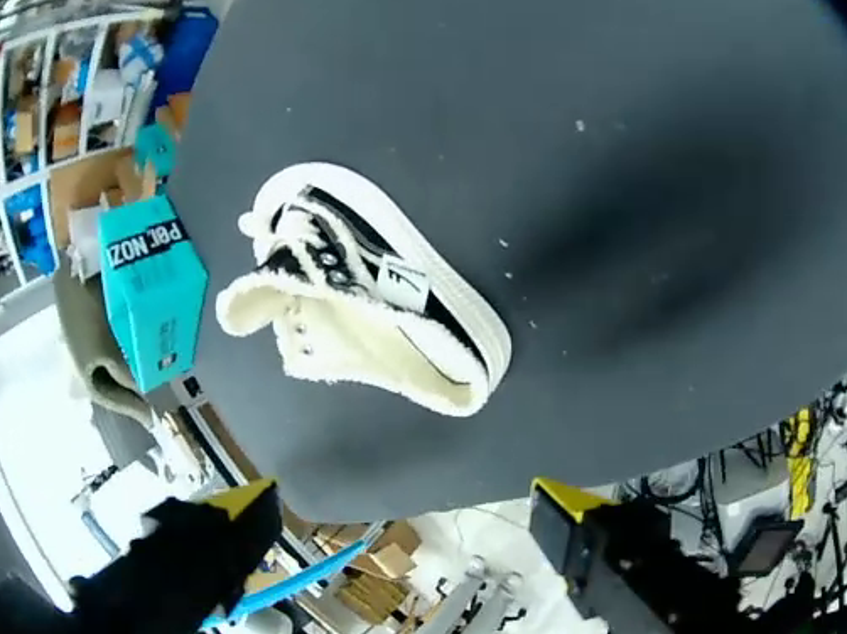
Prompt: Width across the shoe at column 365, row 306, please.
A) 24.3 centimetres
B) 79.9 centimetres
C) 13.4 centimetres
D) 44.1 centimetres
Response: C) 13.4 centimetres

Prompt: What distance separates the shoe at column 365, row 306 from the teal shoebox at column 154, row 277?
A) 43.7 centimetres
B) 84.2 centimetres
Response: A) 43.7 centimetres

Prompt: Which one is farther, camera-wise: the teal shoebox at column 154, row 277 or the shoe at column 365, row 306?
A) the shoe
B) the teal shoebox
Response: B) the teal shoebox

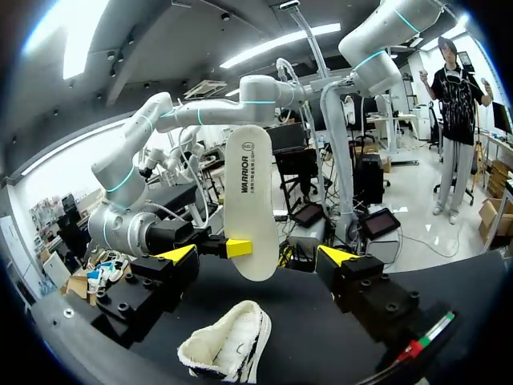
Prompt: Width across the insole at column 248, row 156, please.
A) 4.0 centimetres
B) 6.9 centimetres
Response: B) 6.9 centimetres

